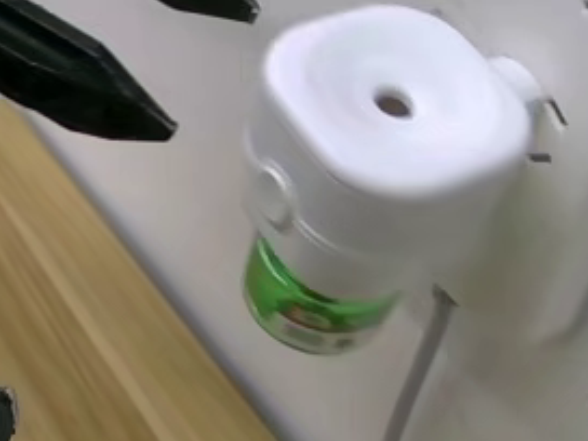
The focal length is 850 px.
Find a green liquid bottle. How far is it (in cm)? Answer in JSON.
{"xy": [314, 323], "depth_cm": 21.3}
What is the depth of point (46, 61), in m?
0.210
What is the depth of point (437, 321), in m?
0.294
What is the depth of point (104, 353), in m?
0.463
